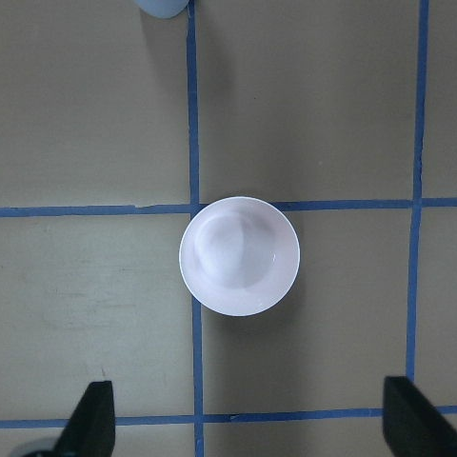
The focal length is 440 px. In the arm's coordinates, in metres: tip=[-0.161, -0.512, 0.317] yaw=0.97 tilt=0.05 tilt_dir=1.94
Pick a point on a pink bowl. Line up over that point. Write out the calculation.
Pink bowl: pixel (239, 255)
Spot straight below the gripper: (216, 263)
Error right in the picture ≈ 0.025 m
Error up in the picture ≈ 0.008 m
Picture right, in the arm's axes = (cos(yaw), sin(yaw)) = (cos(0.97), sin(0.97)) = (0.565, 0.825)
Picture up, in the arm's axes = (-sin(yaw), cos(yaw)) = (-0.825, 0.565)
Move = error right × picture right + error up × picture up = 0.025 × (0.565, 0.825) + 0.008 × (-0.825, 0.565) = (0.008, 0.025) m
Target = tip + move = (-0.161, -0.512) + (0.008, 0.025) = (-0.153, -0.487) m
Length of the move = √(0.008² + 0.025²) = 0.026 m
Lined up before moving (within 0.02 m)? 0.026 ≥ 0.02, so no
